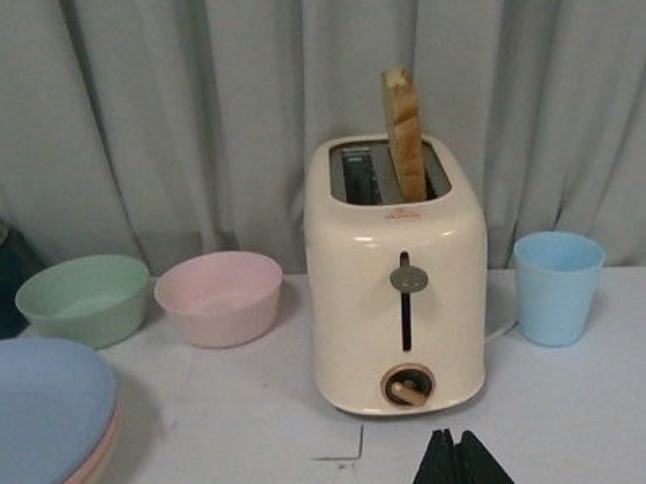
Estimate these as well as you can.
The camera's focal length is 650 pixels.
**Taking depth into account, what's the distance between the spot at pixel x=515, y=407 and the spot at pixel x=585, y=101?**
about 276 mm

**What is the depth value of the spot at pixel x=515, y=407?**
about 486 mm

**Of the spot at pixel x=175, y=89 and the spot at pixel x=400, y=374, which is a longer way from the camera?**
the spot at pixel x=175, y=89

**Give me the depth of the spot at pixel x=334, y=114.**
about 592 mm

